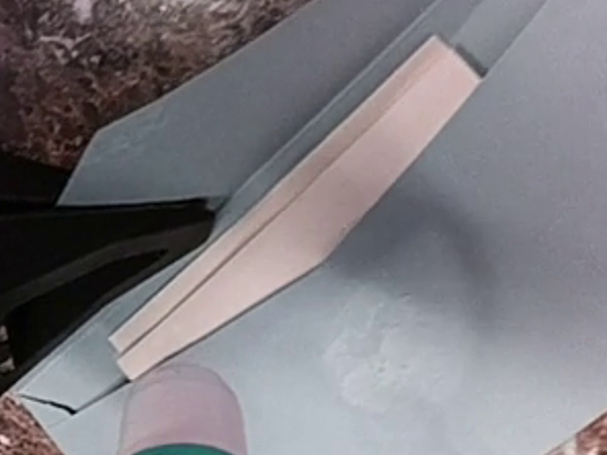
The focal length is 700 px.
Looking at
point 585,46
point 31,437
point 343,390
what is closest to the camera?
point 585,46

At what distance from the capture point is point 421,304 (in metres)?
0.187

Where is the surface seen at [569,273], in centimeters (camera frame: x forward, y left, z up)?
(17.9, -7.1, -1.3)

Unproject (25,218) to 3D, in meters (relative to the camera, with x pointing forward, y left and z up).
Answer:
(0.141, 0.059, 0.002)

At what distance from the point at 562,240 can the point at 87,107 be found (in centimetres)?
14.2

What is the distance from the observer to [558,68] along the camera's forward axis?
0.567 feet

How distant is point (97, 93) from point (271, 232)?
69 mm

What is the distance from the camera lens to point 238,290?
0.194 meters

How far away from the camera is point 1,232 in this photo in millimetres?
136

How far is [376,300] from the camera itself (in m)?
0.189

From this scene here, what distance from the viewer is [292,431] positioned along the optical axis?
196mm

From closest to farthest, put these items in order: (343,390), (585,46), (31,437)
(585,46)
(343,390)
(31,437)

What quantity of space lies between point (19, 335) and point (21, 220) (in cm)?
3.9

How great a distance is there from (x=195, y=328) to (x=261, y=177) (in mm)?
48

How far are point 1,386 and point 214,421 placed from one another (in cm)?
9.0

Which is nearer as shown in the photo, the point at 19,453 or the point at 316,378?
the point at 316,378

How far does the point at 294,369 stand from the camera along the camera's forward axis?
194mm

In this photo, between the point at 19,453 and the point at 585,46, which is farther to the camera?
the point at 19,453

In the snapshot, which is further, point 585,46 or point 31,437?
point 31,437

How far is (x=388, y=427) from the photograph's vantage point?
191mm

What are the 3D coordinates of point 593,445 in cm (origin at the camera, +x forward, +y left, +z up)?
(18.2, -8.3, -6.1)

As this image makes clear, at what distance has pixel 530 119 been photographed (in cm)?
17.6

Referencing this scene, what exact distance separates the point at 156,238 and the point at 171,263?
1.9 cm
